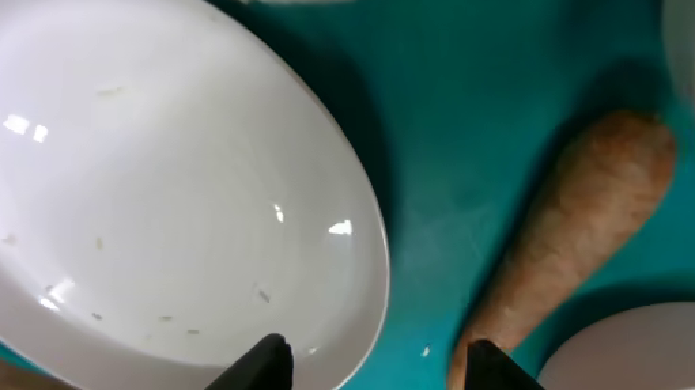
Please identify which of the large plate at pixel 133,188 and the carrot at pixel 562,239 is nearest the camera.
The carrot.
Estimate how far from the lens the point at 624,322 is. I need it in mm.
About 148 mm.
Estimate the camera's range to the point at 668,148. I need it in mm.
About 112 mm.
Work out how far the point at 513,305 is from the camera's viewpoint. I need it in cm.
About 14.2 cm.
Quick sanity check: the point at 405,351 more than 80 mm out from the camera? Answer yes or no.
Yes.
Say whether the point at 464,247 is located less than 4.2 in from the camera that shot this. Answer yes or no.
No.
